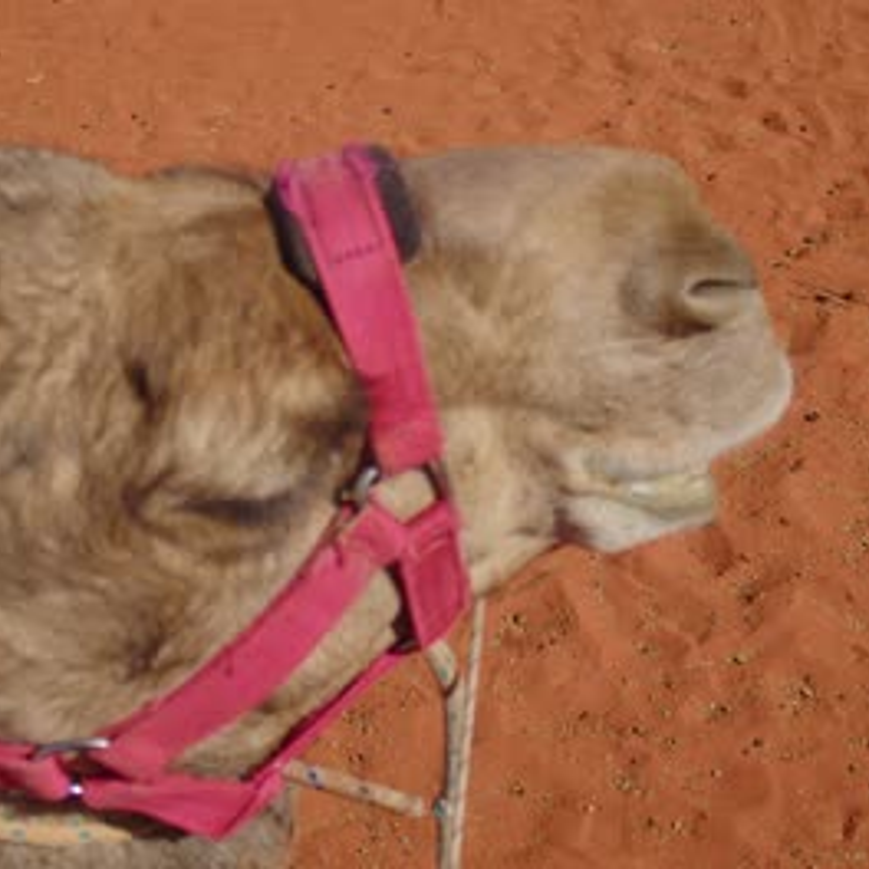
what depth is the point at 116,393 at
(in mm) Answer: 683 mm
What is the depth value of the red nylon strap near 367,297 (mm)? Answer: 707 mm
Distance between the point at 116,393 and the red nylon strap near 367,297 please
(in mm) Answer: 108 mm
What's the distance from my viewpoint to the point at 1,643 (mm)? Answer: 688 mm
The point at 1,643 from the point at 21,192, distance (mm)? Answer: 183 mm
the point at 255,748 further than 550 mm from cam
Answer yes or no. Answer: yes
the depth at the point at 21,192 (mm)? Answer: 719 mm
